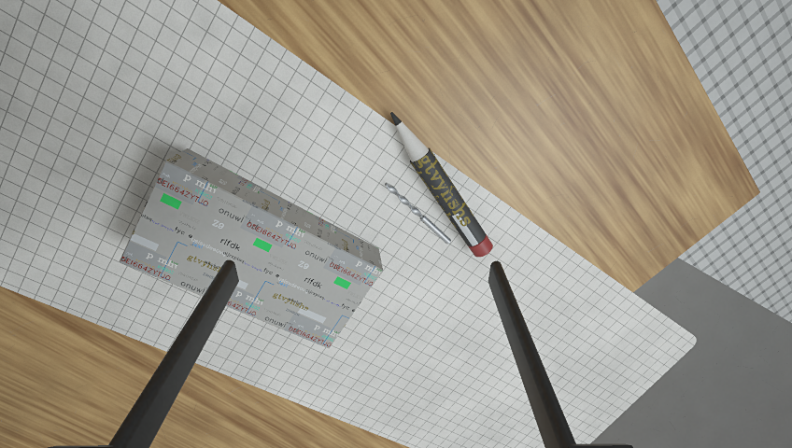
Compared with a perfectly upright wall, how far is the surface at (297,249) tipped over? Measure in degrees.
90

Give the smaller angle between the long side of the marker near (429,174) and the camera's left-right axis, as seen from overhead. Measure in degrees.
56

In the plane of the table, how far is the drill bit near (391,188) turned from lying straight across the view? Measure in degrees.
45

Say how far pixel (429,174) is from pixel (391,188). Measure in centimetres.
3

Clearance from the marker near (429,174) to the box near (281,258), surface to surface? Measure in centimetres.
6

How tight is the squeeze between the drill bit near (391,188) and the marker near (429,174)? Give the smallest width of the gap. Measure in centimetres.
1

